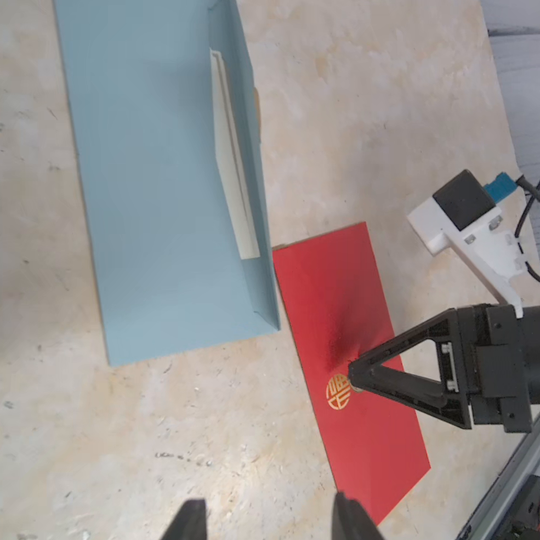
Prompt: Pulling the light blue envelope at x=144, y=25 toward the side edge of the photo it's farthest from: right or left?
Response: right

Prompt: Which piece, left or right, would the red envelope at x=327, y=272 land in if the picture were sliced top to bottom at a point between the light blue envelope at x=144, y=25 and the red envelope at x=327, y=272?
Response: right

Prompt: If a loop walks image rows from top to bottom, which of the red envelope at x=327, y=272 or the light blue envelope at x=144, y=25 does it hit first?
Response: the light blue envelope

